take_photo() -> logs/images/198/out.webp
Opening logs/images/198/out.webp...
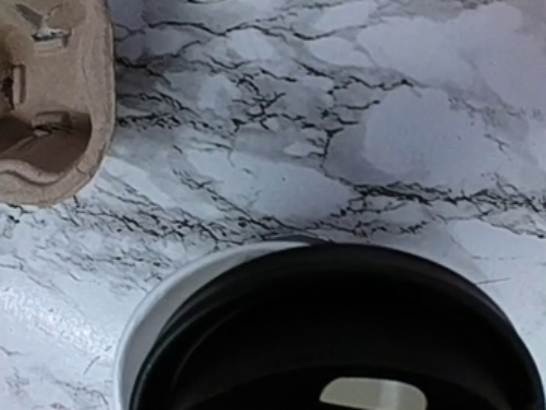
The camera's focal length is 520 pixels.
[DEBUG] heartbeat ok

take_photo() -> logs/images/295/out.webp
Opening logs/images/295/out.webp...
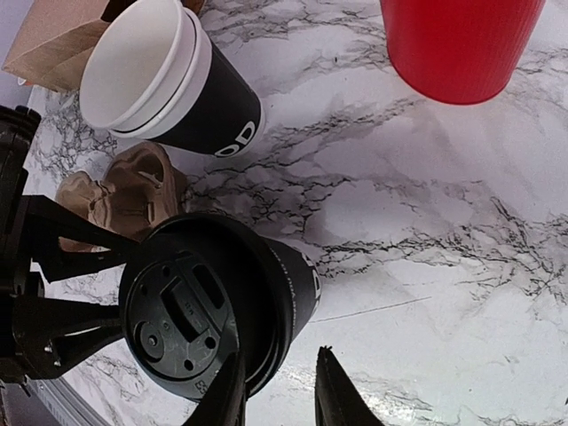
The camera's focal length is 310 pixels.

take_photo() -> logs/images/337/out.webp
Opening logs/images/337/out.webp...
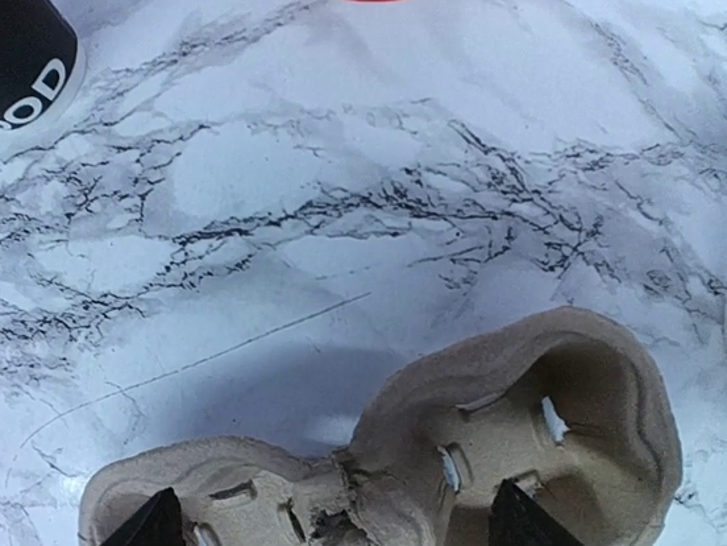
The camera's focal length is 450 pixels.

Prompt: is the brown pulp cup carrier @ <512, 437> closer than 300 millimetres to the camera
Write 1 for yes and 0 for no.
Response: 1

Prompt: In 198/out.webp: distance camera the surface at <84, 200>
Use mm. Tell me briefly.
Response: 236 millimetres.

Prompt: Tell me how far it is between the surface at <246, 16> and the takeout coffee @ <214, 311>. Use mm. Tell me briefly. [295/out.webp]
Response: Around 288 millimetres.

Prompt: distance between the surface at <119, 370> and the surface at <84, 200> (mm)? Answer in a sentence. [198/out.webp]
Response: It's about 82 millimetres.

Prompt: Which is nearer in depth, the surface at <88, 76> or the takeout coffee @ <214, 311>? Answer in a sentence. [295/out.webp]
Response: The takeout coffee @ <214, 311> is the nearer one.

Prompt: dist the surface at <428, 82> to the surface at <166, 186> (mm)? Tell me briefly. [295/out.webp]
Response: Roughly 204 millimetres in a straight line.

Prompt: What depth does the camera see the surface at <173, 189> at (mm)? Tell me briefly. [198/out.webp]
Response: Somewhere near 232 millimetres.

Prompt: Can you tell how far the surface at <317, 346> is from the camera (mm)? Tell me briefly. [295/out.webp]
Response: Roughly 210 millimetres from the viewpoint.

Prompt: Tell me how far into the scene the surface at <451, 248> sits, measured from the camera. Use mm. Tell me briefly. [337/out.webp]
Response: Close to 178 millimetres.

